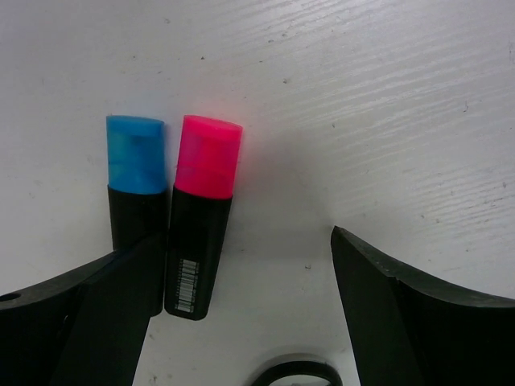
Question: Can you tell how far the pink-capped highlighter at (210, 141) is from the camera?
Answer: ~0.131 metres

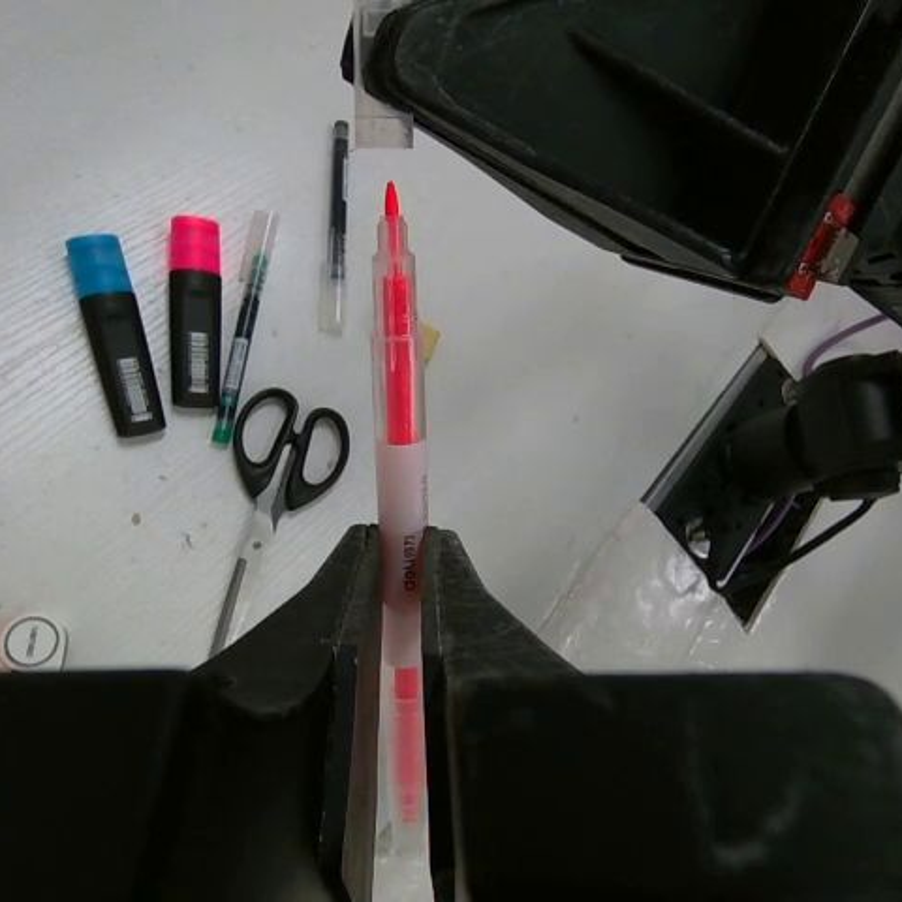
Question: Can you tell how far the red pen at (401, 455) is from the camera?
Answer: ~0.135 metres

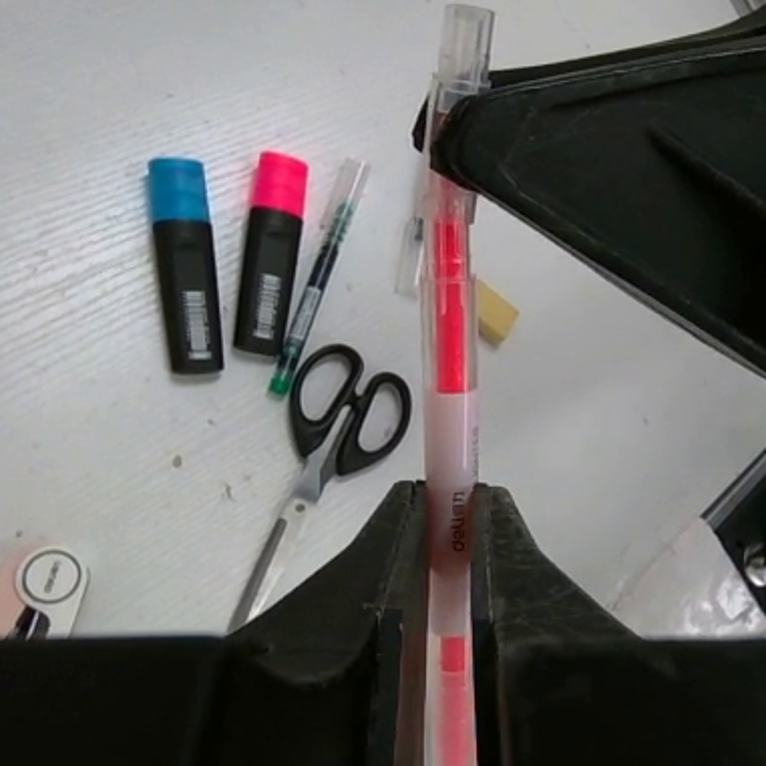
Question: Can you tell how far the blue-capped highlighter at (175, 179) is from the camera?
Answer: ~0.375 metres

